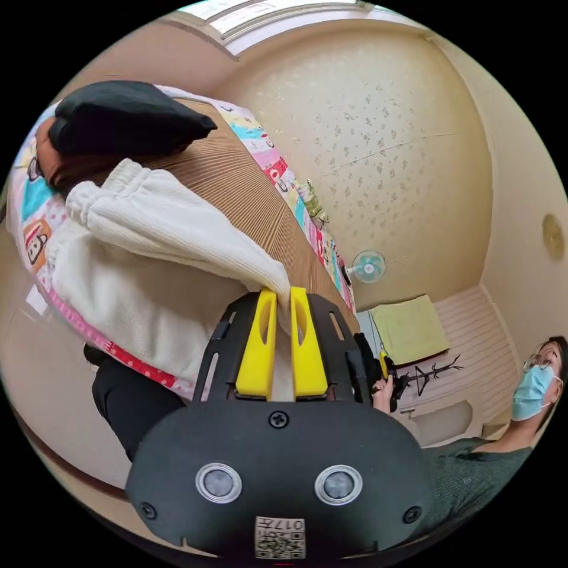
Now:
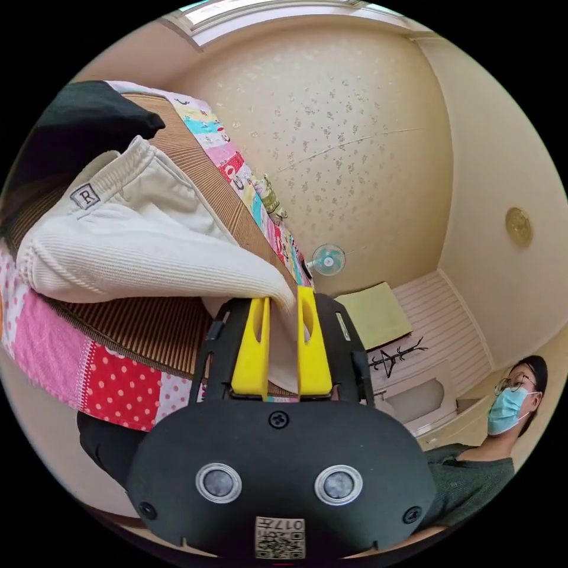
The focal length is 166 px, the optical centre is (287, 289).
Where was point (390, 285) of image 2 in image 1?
[432, 298]
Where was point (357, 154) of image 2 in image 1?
[397, 159]
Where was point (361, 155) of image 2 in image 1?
[401, 160]
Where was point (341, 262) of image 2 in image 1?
[381, 269]
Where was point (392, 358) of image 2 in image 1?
[426, 376]
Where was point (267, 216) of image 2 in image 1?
[310, 219]
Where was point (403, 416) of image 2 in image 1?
[428, 436]
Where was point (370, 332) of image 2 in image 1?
[406, 346]
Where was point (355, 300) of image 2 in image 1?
[395, 312]
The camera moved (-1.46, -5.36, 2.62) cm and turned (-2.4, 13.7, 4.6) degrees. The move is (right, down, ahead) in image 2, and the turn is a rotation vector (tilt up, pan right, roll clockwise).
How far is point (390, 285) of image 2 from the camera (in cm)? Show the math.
Same point in image 1: (432, 298)
Lens distortion: too large to triangulate
Depth ≈ 298.5 cm
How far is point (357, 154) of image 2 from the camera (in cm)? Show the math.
Same point in image 1: (397, 159)
Lens distortion: too large to triangulate
Depth ≈ 136.3 cm
